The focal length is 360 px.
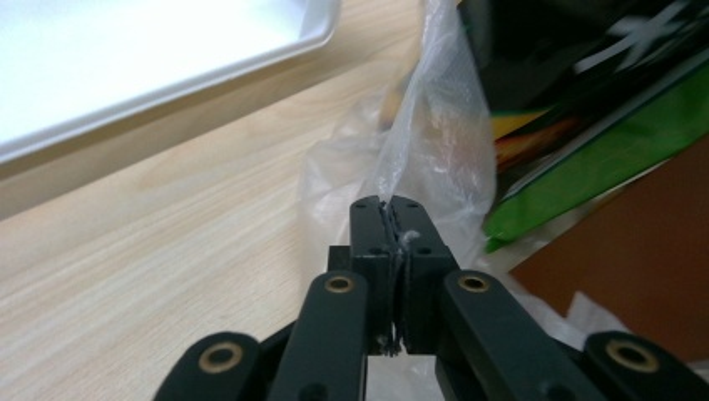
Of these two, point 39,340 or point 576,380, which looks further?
point 39,340

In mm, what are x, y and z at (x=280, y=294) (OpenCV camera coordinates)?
(-29, 37, 143)

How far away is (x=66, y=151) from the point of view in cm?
15.7

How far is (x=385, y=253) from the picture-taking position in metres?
0.079

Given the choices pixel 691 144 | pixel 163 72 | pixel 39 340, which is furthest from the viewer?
pixel 163 72

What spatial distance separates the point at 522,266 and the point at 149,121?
0.613 ft

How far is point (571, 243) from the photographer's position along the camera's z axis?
0.134m

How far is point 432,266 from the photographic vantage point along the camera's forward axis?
77mm

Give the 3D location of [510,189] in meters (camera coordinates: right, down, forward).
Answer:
(0.073, -0.006, 0.169)

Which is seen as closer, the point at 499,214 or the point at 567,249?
the point at 567,249

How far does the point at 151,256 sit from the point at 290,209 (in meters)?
0.058

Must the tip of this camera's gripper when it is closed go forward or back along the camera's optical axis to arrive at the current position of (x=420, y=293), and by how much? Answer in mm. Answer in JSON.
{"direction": "back", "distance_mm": 36}

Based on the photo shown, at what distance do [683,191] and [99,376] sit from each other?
0.183 meters

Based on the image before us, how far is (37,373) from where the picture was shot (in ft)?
0.373

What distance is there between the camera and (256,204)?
0.164 meters

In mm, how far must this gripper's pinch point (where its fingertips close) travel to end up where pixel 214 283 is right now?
73

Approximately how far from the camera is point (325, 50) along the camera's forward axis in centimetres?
23.8

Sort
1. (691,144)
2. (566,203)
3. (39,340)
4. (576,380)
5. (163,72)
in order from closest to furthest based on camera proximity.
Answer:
(576,380) < (691,144) < (39,340) < (566,203) < (163,72)

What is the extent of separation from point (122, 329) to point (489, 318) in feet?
0.407

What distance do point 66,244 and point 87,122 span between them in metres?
0.048

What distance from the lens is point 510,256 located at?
0.575 feet

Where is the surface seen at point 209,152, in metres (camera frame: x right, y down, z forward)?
(-0.069, -0.023, 0.174)

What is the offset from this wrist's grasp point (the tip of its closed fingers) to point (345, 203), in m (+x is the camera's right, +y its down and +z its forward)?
(-0.014, -0.007, 0.054)

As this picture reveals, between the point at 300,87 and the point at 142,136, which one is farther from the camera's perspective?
the point at 300,87

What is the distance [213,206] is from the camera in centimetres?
15.9

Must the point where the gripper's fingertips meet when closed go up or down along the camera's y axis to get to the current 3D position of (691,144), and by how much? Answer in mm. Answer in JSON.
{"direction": "up", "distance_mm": 23}
